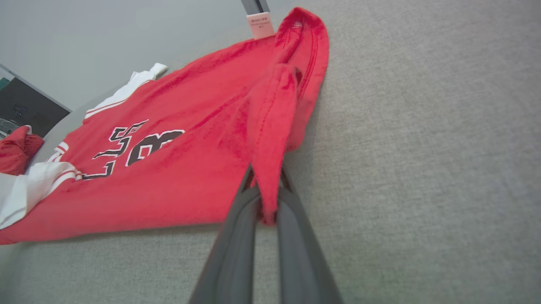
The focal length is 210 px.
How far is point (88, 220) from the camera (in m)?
0.177
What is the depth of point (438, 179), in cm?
11.1
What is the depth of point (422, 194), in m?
0.111
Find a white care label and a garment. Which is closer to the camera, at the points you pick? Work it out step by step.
White care label: at (260, 23), depth ≈ 23.0 cm
Garment: at (160, 152), depth ≈ 19.6 cm
Comparison: 19.6 < 23.0
Answer: garment
